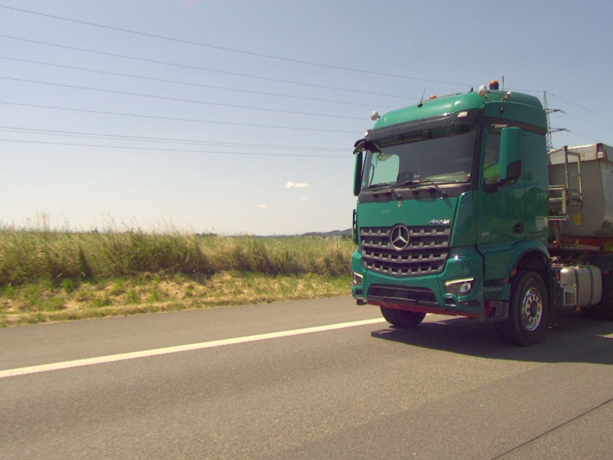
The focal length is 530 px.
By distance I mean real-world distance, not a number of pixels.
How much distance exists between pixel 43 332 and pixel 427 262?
6041mm

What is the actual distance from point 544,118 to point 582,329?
3.45 meters

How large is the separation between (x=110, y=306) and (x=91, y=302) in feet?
1.56

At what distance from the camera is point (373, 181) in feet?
28.8

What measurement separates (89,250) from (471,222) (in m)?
10.5

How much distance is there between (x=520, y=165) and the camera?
23.2 ft

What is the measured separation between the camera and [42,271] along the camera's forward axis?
494 inches

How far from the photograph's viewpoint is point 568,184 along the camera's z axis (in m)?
9.36

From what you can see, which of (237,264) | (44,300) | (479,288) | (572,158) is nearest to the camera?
(479,288)

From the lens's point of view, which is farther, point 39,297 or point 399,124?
point 39,297

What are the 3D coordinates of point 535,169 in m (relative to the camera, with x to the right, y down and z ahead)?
(3.38, -0.85, 7.94)

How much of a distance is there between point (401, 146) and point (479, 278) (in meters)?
2.83

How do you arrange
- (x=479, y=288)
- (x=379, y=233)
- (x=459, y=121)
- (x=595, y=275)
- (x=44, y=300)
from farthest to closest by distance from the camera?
(x=44, y=300)
(x=595, y=275)
(x=379, y=233)
(x=459, y=121)
(x=479, y=288)

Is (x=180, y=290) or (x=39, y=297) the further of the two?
(x=180, y=290)

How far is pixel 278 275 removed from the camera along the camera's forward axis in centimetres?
1690

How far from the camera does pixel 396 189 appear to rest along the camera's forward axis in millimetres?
8103

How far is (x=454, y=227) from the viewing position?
7.32 m

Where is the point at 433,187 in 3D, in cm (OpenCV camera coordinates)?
(178, -57, 754)

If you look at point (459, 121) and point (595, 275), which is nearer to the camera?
point (459, 121)

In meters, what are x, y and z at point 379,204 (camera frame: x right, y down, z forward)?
(1.15, -0.39, 8.36)

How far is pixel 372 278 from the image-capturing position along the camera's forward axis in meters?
8.52

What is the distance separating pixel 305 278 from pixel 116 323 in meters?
8.60

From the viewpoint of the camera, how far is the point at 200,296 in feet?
45.3
